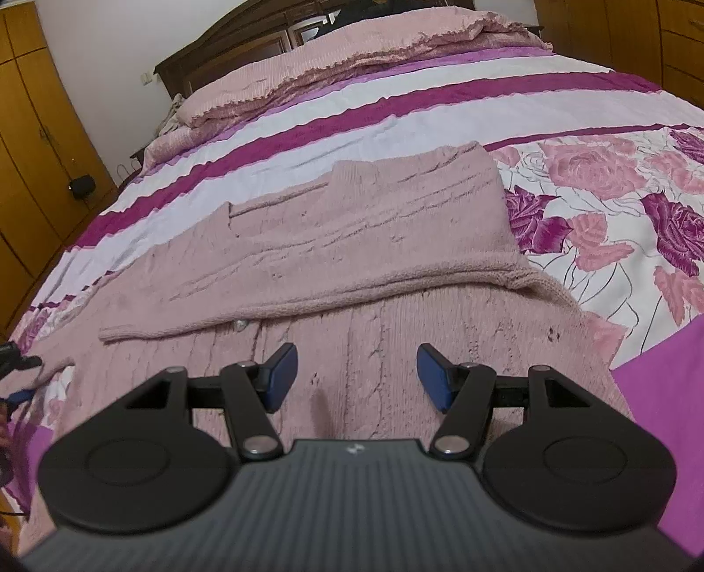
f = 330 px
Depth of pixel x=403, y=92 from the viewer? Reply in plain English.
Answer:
The distance between the lens and pixel x=403, y=92 is 61.7 cm.
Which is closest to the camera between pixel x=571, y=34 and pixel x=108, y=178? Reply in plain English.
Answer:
Of pixel x=571, y=34 and pixel x=108, y=178, the lower depth value goes to pixel x=571, y=34.
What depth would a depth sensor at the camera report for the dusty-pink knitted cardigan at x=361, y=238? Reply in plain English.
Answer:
The scene depth at the dusty-pink knitted cardigan at x=361, y=238 is 25.6 cm.
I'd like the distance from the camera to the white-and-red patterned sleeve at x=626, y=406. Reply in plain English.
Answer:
This photo doesn't show any white-and-red patterned sleeve.
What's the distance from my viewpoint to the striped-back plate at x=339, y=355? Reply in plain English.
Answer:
I don't see a striped-back plate.
